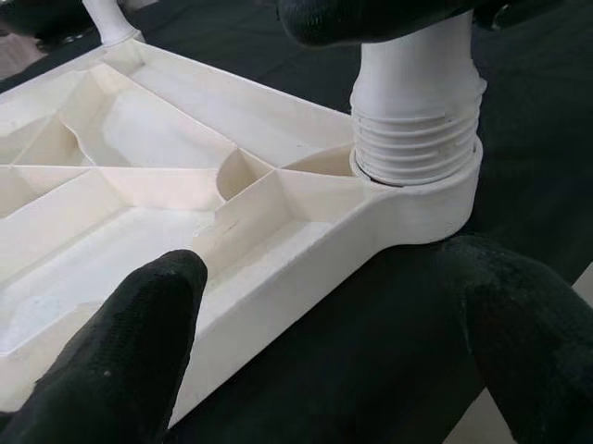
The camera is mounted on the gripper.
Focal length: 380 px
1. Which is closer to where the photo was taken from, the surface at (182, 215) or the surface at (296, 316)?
surface at (296, 316)
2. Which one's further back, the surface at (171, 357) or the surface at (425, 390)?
surface at (425, 390)
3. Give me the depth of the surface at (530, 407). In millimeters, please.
65
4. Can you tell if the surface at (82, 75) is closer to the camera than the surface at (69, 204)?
no
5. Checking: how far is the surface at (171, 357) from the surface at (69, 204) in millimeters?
201
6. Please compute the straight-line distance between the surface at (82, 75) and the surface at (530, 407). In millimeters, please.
440
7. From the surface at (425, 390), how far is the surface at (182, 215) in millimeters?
164
